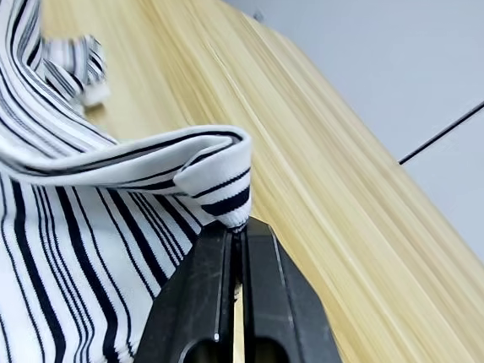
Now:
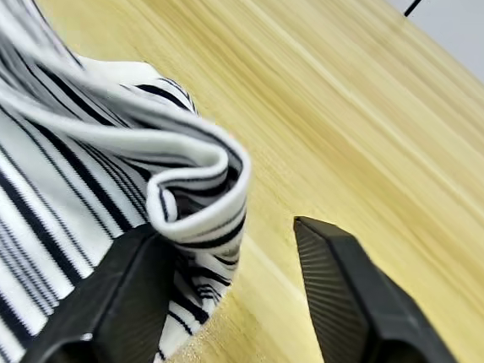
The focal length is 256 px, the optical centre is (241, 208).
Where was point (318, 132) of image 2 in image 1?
[291, 238]
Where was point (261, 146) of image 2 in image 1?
hidden
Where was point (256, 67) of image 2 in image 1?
[261, 182]
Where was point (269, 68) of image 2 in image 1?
[270, 185]
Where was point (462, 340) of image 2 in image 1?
out of view
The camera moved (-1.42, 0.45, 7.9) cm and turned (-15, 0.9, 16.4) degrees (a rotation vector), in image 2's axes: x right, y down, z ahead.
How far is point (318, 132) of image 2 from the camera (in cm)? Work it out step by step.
Same point in image 1: (291, 238)
Lens distortion: small
With the camera's turn undone = (291, 238) rotated by (15, -0.9, -16.4) degrees = (284, 157)
Shift in x = 284 - 318 = -34 px
Pixels from centre = 284 - 241 = 43 px
Depth = (focal length · move right - pixels from centre · move ahead) / shift = (256 · (-1.42) - 43 · 7.9) / (-34) = (-363.52 - 339.7) / (-34) = -703.22 / (-34) = 20.7 cm
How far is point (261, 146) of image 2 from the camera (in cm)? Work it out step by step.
Same point in image 1: hidden, so can't triangulate
Estimated depth ≈ 17.2 cm
